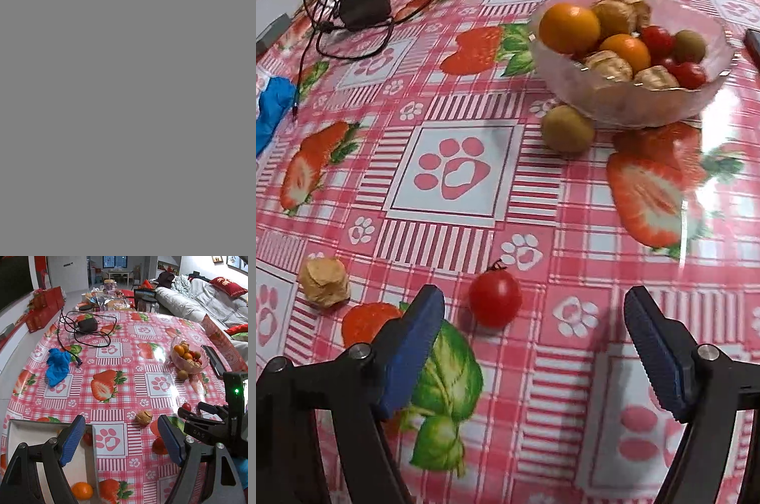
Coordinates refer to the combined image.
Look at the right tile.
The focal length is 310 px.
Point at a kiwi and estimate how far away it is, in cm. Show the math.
Position in the image: (569, 129)
Endpoints: (543, 115), (590, 148)
Size in pixels = √((590 − 543)² + (148 − 115)²) = 57 px
Real size ≈ 3.0 cm
Depth = focal length × real size / size in pixels = 310 × 3.0 / 57 = 16.3 cm
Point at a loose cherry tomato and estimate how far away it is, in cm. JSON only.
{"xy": [494, 299], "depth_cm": 11.9}
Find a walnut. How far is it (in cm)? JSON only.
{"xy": [324, 282], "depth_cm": 12.8}
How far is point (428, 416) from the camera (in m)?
0.113
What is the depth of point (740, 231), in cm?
13.4
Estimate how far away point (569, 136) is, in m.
0.154
